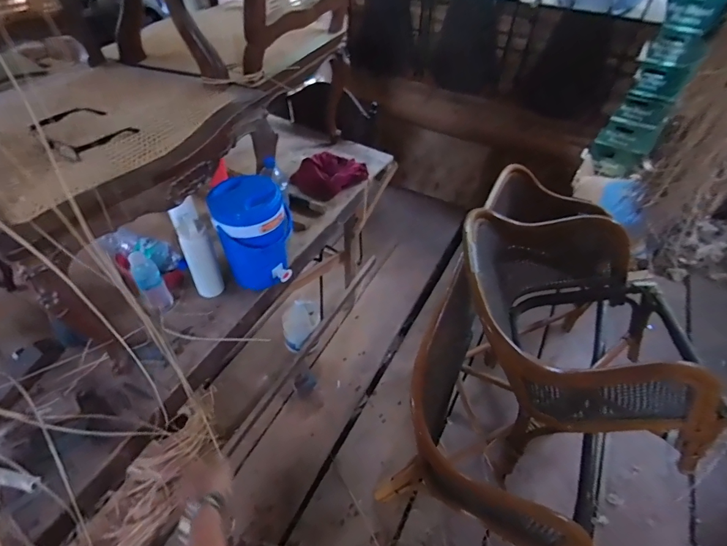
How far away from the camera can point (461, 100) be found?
1.933 meters

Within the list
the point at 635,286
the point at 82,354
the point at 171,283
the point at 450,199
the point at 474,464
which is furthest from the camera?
the point at 450,199

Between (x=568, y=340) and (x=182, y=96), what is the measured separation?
5.452 ft

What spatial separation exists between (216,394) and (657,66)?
279.1 cm

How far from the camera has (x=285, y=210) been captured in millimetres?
1003

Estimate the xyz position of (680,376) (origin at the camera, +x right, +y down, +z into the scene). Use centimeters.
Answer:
(63.9, 20.9, 80.8)

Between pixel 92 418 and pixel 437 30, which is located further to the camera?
pixel 437 30

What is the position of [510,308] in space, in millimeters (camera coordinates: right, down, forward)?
(477, 116, 1298)

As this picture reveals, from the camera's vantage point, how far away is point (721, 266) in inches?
82.59

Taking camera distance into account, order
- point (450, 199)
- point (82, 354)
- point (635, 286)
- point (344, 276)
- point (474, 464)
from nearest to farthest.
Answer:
point (82, 354) → point (635, 286) → point (474, 464) → point (344, 276) → point (450, 199)

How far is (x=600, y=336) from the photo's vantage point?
1.397 m

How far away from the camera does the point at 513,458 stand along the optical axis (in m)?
1.228

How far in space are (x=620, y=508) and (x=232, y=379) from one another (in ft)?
4.635

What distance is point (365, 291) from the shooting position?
1902 mm

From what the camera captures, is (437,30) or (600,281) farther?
(437,30)

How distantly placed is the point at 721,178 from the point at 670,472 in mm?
1051

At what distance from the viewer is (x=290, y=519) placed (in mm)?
1281

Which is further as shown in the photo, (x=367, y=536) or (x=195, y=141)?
(x=367, y=536)

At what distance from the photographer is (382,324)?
5.843ft

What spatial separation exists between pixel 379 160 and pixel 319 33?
45.1cm

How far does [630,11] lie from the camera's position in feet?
5.146

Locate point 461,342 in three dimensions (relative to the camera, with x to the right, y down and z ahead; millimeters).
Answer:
(327, 233, 1342)

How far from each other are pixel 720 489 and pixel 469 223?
1.342 m
